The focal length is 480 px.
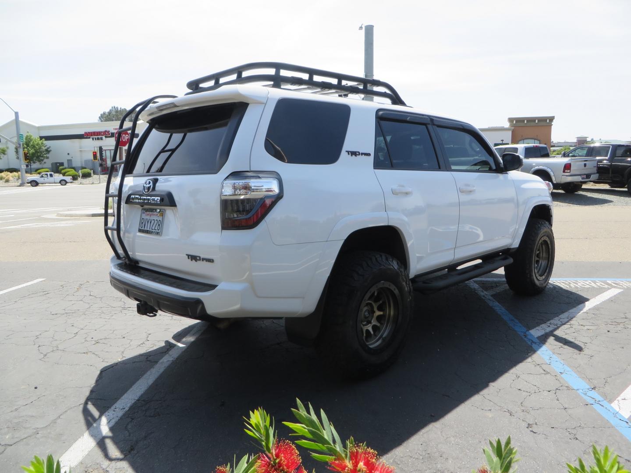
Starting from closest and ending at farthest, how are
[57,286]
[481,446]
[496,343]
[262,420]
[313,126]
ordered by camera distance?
[262,420] < [481,446] < [313,126] < [496,343] < [57,286]

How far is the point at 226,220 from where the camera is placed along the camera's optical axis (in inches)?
113

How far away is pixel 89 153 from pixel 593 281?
2970 inches

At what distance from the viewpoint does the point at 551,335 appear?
446 cm

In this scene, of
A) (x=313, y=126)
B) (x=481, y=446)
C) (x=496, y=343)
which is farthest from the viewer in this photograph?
(x=496, y=343)

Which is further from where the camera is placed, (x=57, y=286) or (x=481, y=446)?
(x=57, y=286)

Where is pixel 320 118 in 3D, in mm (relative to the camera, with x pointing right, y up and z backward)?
(39, 838, -3406)

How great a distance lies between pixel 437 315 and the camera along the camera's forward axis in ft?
16.9

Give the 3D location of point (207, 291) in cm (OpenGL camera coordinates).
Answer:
(-66, -34, -291)

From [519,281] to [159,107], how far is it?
4.31 m

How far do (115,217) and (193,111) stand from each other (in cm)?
116

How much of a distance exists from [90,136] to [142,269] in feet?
241

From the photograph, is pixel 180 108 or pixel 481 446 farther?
pixel 180 108

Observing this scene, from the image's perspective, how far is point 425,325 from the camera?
4809 millimetres

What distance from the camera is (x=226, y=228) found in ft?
9.43

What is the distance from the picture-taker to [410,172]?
3.94 m

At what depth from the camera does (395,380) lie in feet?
11.8

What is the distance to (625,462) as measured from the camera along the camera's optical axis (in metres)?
2.55

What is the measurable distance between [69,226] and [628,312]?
1303 centimetres

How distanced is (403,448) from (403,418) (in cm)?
32

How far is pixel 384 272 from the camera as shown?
11.3 feet

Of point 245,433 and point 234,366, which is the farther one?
point 234,366

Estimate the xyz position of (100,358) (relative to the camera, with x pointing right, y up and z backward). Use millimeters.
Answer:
(-1828, -1039, -4090)
